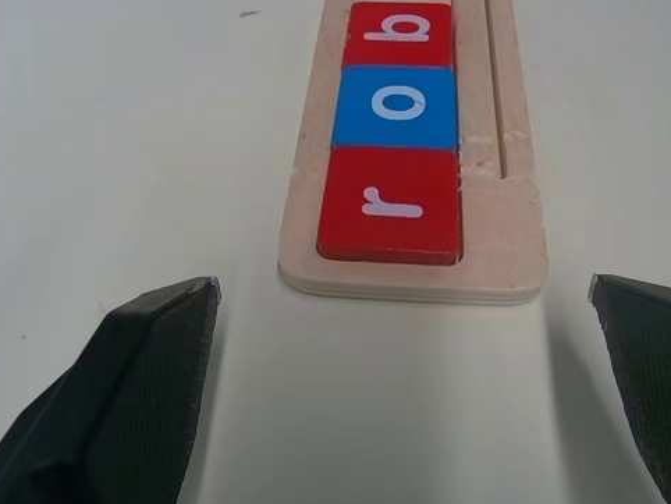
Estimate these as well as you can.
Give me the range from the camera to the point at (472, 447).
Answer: 4.1 inches.
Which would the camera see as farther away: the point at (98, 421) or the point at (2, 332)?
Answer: It's the point at (2, 332).
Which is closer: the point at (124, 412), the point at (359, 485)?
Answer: The point at (124, 412) is closest.
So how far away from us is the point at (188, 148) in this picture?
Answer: Maybe 5.9 inches.
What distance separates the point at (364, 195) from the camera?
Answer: The camera is 4.8 inches from the point at (364, 195).
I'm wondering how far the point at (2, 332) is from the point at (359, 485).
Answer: They're about 3.4 inches apart.
